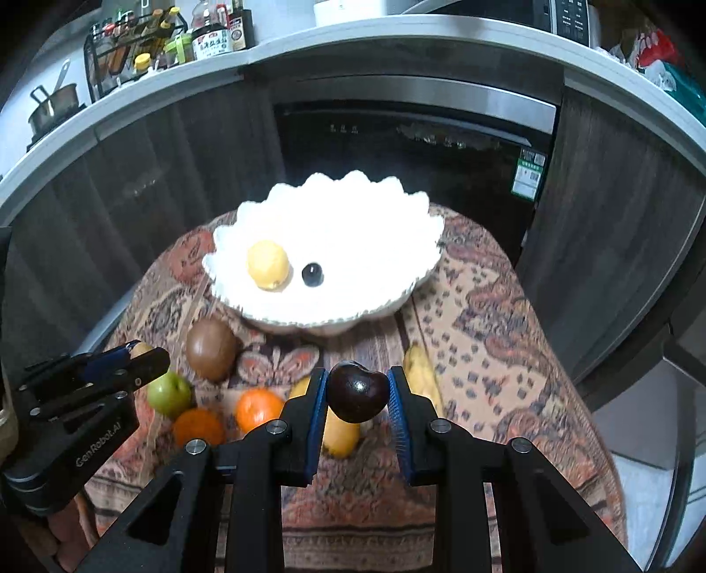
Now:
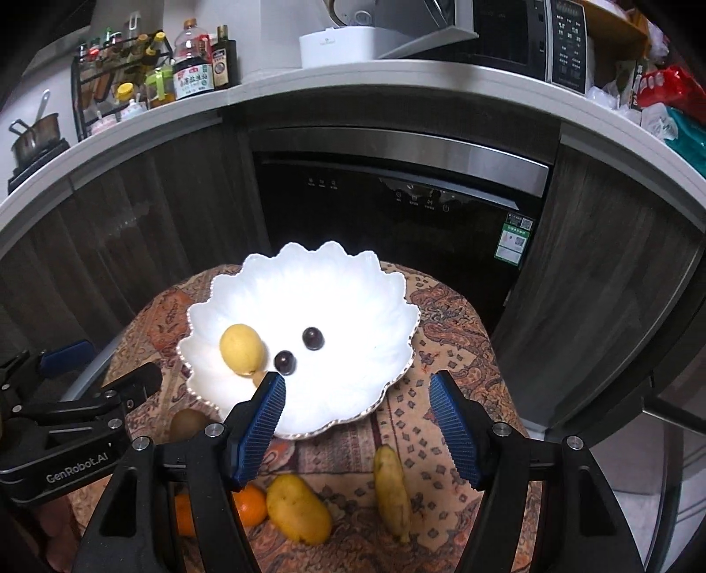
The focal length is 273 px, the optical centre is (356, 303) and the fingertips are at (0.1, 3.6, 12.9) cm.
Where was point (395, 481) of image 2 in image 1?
[427, 381]
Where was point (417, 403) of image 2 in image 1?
[445, 312]
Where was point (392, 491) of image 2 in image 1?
[425, 393]
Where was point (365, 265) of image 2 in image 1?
[388, 188]
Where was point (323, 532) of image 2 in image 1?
[348, 445]
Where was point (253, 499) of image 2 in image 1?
[272, 404]
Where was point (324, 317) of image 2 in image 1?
[351, 236]
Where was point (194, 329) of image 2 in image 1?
[220, 247]
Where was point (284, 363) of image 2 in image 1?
[312, 274]
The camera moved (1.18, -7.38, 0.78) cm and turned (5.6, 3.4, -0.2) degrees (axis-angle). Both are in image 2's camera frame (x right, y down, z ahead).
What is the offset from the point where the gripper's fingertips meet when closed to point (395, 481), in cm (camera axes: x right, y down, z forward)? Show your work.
Same point in image 1: (427, 381)
Lens distortion: too large to triangulate
Depth ≈ 20.5 cm
Right of the camera ≈ 3.5 cm
Down from the camera ≈ 16.0 cm
Offset = (right, down, depth) − fingertips = (3.5, 16.0, 20.5) − (0.1, 3.6, 12.9) = (3.4, 12.4, 7.6) cm
If I closed now, would that point be between the fingertips? no
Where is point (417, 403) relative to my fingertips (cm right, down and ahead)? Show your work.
Same point in image 1: (445, 312)
Lens distortion: too large to triangulate
Depth ≈ 28.7 cm
Right of the camera ≈ 6.9 cm
Down from the camera ≈ 11.3 cm
Offset = (right, down, depth) − fingertips = (6.9, 11.3, 28.7) − (0.1, 3.6, 12.9) = (6.8, 7.7, 15.8) cm
If I closed now, would that point be between the fingertips? no
